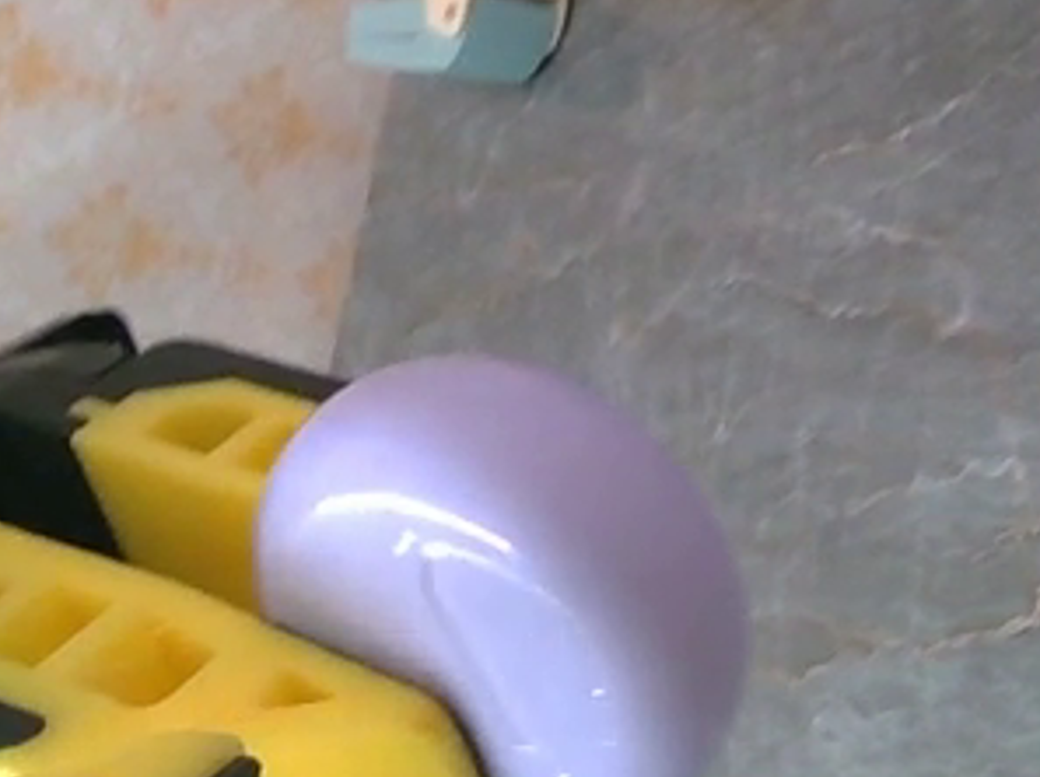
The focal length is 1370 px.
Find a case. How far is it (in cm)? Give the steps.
Pixel: (512, 600)
Opposite edges: (327, 404), (705, 759)
Size in the image = sqrt((705 - 327)^2 + (759 - 404)^2) = 519 px
Real size ≈ 4.6 cm
Depth = focal length * real size / size in the image = 1370 * 4.6 / 519 = 12.1 cm
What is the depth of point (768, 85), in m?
0.392
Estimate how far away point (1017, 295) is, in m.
0.303
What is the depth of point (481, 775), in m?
0.124
